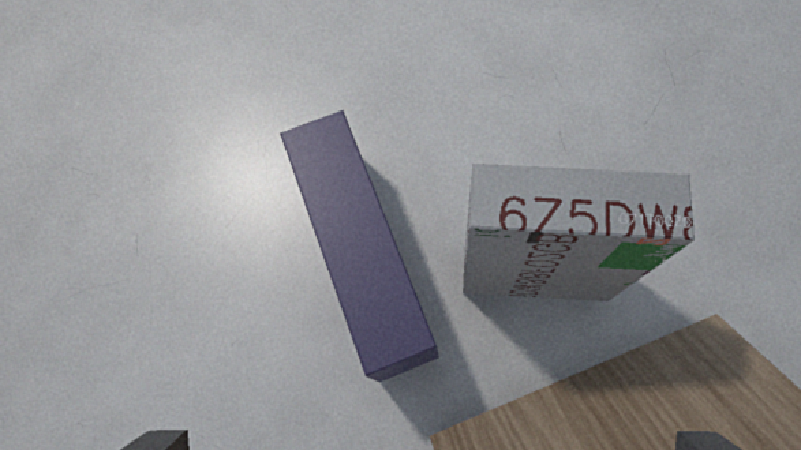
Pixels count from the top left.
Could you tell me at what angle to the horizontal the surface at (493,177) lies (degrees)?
0
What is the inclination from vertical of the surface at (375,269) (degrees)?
90
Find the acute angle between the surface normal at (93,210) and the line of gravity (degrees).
0
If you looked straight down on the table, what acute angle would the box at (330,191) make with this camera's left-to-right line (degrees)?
69
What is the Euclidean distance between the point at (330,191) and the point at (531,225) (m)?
0.115
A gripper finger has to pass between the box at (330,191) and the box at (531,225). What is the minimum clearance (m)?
0.025
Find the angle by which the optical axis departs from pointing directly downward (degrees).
18
